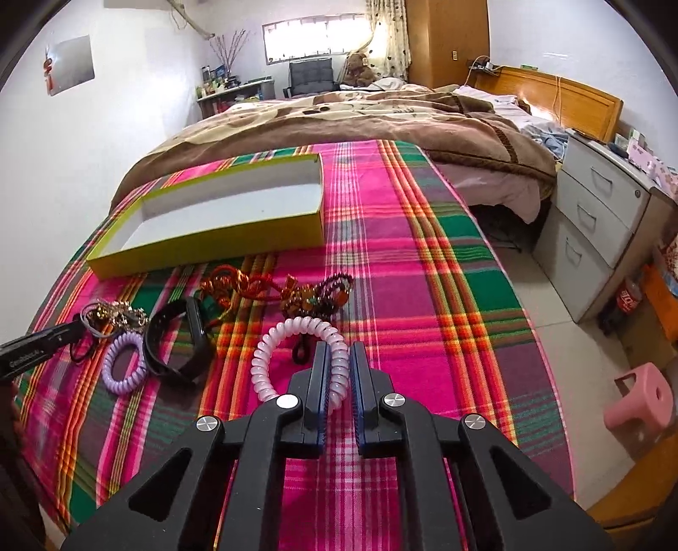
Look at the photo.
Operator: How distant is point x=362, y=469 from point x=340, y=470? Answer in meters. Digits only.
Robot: 0.010
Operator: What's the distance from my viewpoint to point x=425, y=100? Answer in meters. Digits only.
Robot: 1.017
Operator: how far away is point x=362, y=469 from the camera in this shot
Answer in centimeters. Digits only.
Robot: 9.9
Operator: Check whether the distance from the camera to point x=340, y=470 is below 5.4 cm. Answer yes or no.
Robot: no
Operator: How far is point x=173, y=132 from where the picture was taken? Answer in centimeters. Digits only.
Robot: 165.7
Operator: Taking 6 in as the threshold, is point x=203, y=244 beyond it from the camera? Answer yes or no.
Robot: yes
